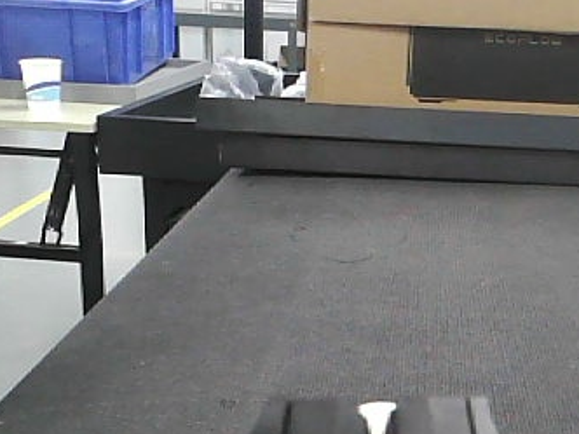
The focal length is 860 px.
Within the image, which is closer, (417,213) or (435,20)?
(417,213)

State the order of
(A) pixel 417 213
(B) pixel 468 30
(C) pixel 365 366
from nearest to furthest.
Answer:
(C) pixel 365 366
(A) pixel 417 213
(B) pixel 468 30

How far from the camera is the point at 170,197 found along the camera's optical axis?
131.9 centimetres

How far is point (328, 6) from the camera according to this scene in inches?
40.57

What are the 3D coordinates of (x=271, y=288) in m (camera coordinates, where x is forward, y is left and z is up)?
(0.599, 0.012, -0.050)

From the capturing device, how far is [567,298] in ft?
1.928

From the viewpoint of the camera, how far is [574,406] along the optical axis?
0.444 m

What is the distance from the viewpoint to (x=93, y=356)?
53.8 cm

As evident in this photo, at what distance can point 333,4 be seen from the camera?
102.5 centimetres

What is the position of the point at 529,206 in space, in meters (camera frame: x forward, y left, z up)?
(0.779, -0.221, 0.010)

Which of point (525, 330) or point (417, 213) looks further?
point (417, 213)

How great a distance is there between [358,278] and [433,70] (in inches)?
16.28

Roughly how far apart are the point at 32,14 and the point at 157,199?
77.2 centimetres

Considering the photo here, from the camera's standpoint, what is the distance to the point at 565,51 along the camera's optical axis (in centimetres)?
92.7

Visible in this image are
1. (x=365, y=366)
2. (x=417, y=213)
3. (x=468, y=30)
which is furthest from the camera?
(x=468, y=30)

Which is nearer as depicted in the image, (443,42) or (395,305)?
(395,305)

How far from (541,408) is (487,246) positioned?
0.268 meters

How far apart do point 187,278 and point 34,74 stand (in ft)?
4.664

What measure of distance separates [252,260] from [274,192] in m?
0.187

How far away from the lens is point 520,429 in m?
0.424

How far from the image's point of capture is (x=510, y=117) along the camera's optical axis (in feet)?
2.789

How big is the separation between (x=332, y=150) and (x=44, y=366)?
43.0 centimetres

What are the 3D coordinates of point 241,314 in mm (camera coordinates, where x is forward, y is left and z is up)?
(549, 30, -62)
